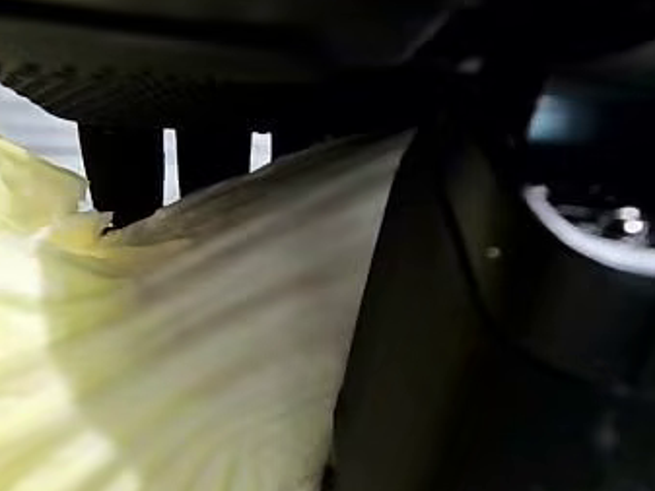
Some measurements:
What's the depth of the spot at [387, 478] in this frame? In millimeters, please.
65 millimeters
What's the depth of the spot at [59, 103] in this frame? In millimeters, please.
74 millimeters
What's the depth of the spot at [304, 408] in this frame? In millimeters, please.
81 millimeters
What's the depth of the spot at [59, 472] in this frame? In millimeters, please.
81 millimeters
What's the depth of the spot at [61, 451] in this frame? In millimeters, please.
81 millimeters
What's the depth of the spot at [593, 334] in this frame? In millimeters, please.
49 millimeters
